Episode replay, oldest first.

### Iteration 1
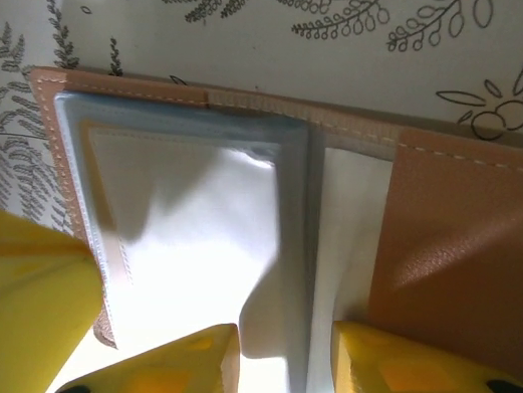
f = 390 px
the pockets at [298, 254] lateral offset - 0.3 centimetres right

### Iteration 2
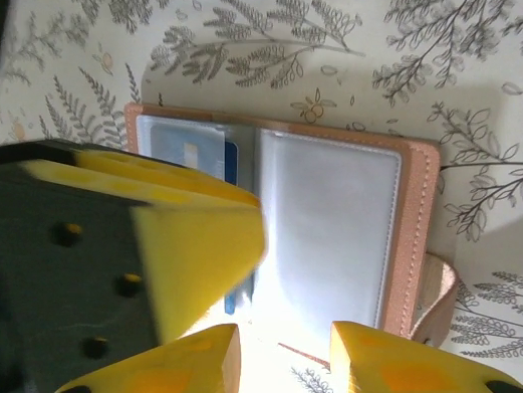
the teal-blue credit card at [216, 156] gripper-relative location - 2.9 centimetres left / 1.3 centimetres up / 9.2 centimetres forward

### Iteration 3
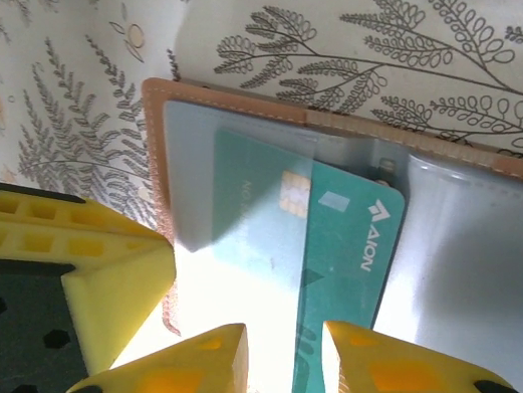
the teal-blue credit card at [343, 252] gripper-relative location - 1.4 centimetres right / 1.8 centimetres up / 1.1 centimetres forward

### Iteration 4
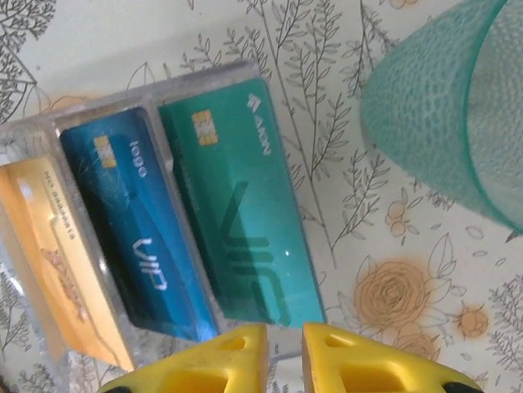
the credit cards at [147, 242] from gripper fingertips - 7.0 centimetres
